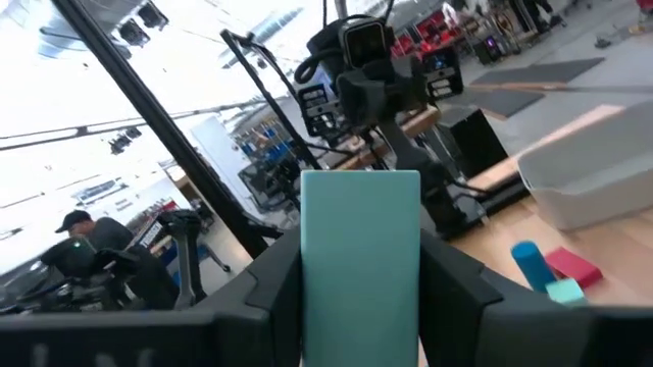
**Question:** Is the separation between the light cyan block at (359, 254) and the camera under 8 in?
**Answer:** Yes

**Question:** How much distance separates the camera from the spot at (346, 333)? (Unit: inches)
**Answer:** Approx. 3.3 in

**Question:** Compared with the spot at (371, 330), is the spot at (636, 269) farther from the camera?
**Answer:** Yes

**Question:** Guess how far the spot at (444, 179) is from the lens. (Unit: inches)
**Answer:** Approx. 24.2 in

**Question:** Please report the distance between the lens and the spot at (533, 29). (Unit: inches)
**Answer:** Approx. 195.0 in

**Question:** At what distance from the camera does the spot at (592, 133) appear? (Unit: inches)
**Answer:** Approx. 19.1 in

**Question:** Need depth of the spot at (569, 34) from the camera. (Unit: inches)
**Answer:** Approx. 167.7 in

